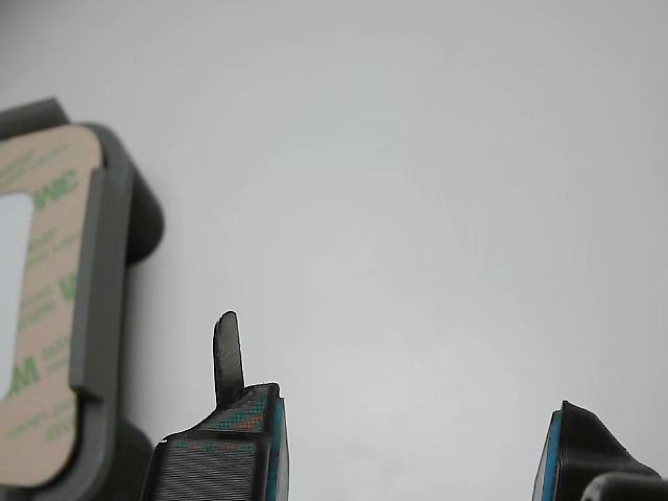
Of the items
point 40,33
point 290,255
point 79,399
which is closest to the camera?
point 79,399

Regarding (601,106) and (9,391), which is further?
(601,106)

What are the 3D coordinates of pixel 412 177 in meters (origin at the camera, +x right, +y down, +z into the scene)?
(0.029, -0.039, 0.317)

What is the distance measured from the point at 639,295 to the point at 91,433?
0.22 m

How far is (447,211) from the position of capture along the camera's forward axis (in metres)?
0.31

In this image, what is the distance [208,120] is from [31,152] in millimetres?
96

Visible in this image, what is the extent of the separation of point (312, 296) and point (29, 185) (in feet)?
0.43

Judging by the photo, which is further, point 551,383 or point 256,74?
point 256,74

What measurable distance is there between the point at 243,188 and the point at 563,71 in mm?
166

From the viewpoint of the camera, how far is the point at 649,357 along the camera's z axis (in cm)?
26.5

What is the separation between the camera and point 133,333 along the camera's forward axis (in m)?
0.31

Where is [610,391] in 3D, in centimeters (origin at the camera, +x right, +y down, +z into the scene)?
(10.4, 4.9, 26.2)

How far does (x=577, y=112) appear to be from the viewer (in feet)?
1.05

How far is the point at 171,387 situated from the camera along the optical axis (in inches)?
11.51

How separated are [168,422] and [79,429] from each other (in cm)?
5.5

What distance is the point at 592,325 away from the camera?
0.904 ft

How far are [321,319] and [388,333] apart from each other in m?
0.03

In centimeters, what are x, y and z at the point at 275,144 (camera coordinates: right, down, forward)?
(-3.3, -5.8, 33.5)

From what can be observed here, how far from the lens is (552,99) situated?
325 millimetres

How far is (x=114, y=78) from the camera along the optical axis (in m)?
0.37

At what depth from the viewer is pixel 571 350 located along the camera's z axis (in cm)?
27.3

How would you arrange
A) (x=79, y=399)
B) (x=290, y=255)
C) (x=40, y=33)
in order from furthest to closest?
1. (x=40, y=33)
2. (x=290, y=255)
3. (x=79, y=399)

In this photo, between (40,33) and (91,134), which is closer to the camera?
(91,134)
